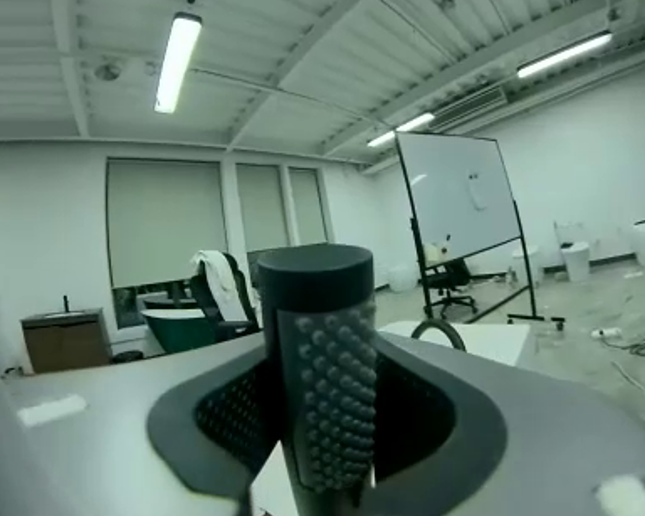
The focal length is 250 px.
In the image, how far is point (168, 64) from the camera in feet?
4.54

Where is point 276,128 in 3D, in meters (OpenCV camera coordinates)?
(-0.688, -1.842, 3.323)

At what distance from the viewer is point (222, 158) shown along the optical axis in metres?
3.43

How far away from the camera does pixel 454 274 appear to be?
2.78m

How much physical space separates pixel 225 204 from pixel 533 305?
382.0cm

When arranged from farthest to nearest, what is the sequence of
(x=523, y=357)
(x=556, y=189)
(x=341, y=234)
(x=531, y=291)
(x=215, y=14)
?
(x=341, y=234), (x=556, y=189), (x=531, y=291), (x=215, y=14), (x=523, y=357)

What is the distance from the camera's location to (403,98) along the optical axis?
2.84 m

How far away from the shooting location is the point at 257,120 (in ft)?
9.89

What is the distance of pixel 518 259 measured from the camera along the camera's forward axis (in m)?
3.11

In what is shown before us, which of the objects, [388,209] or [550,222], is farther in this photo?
[388,209]

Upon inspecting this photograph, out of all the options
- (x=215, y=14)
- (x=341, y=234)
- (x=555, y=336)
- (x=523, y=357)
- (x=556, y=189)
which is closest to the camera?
(x=523, y=357)

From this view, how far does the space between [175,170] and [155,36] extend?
1983 millimetres

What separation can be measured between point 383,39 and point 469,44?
1.03 metres

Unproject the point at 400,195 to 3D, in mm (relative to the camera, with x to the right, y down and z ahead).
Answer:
(1571, -1220, 4834)

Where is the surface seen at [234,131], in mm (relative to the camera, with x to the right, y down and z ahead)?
(-1233, -1684, 3103)

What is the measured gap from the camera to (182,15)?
101.6 centimetres

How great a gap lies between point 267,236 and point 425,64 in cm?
325.4

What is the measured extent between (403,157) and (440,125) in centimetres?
276.2

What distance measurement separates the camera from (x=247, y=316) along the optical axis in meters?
1.94

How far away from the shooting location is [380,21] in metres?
1.59

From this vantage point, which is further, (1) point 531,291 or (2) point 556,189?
(2) point 556,189

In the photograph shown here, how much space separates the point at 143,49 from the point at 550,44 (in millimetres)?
4370
